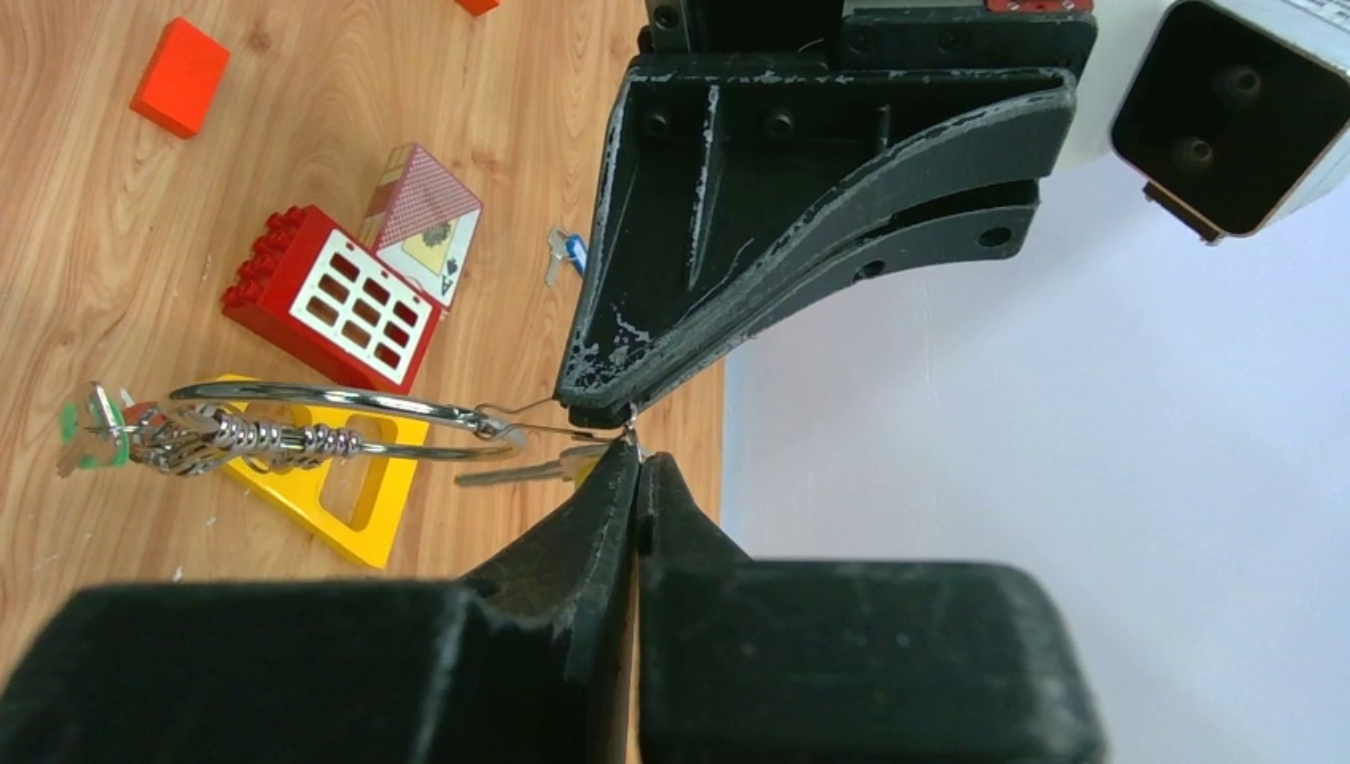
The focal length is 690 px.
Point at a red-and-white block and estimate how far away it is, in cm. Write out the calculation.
Position in the image: (320, 298)
Edges: (305, 361), (370, 253)
Size in pixels = sqrt((370 - 305)^2 + (361 - 253)^2) = 126 px
Physical size: about 6.7 cm
Depth = focal length * physical size / size in pixels = 690 * 6.7 / 126 = 36.7 cm
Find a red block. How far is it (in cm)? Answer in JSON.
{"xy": [190, 59], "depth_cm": 32.1}
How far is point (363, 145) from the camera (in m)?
0.416
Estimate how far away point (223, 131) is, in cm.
34.3
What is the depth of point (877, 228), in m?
0.160
